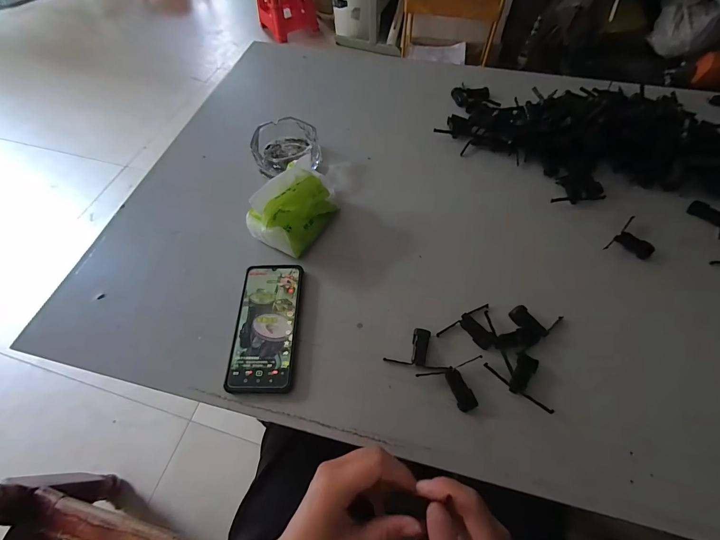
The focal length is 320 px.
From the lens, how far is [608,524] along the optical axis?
574 mm

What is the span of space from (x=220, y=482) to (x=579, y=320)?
0.919 metres

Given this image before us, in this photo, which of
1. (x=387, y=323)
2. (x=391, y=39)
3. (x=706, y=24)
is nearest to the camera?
(x=387, y=323)

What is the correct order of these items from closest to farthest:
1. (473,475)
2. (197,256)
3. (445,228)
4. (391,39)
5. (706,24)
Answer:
(473,475) → (445,228) → (197,256) → (706,24) → (391,39)

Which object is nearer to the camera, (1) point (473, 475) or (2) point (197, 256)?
(1) point (473, 475)

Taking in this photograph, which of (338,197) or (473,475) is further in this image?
(338,197)

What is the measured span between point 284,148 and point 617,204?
22.12 inches

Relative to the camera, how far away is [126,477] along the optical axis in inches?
32.35

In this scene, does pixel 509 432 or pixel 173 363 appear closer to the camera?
pixel 509 432

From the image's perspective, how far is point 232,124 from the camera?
2.172 ft

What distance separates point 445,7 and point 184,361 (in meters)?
1.797

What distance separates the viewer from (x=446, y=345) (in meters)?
0.411

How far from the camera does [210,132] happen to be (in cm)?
62.3

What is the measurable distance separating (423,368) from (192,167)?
0.512 metres

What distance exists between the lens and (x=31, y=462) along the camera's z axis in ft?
2.997

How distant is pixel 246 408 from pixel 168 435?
688 mm

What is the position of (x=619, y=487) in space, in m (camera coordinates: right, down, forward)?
(0.268, 0.224, 0.334)

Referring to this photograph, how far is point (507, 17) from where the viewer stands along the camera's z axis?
1.567m

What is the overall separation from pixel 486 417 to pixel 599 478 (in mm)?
120

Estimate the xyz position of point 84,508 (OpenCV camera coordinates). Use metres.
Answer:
(-0.477, 0.412, 0.561)

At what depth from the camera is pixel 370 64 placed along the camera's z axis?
0.793 m

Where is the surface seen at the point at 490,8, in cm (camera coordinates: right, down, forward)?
(60.1, -120.5, 149.2)

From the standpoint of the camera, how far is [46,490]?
57.8 centimetres
